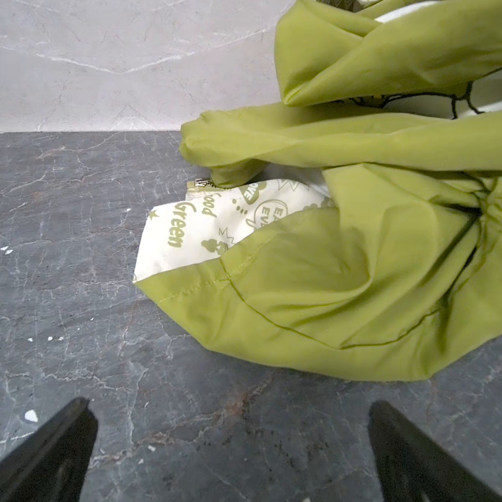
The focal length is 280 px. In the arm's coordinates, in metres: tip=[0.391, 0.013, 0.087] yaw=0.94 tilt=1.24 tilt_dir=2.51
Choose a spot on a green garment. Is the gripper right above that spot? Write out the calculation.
Green garment: at (483, 227)
Going straight down, the gripper lands at: (228, 461)
Gap right in the image ≈ 0.169 m
Gap up in the image ≈ 0.109 m
Image right, in the arm's axes = (cos(yaw), sin(yaw)) = (cos(0.94), sin(0.94)) = (0.590, 0.808)
Image up, in the arm's axes = (-sin(yaw), cos(yaw)) = (-0.808, 0.590)
Move = gap right × image right + gap up × image up = 0.169 × (0.590, 0.808) + 0.109 × (-0.808, 0.590) = (0.012, 0.201) m
New position = tip + move = (0.391, 0.013) + (0.012, 0.201) = (0.403, 0.214) m
Length of the move = √(0.012² + 0.201²) = 0.201 m
Lined up (within 0.02 m)? 0.201 ≥ 0.02, so no
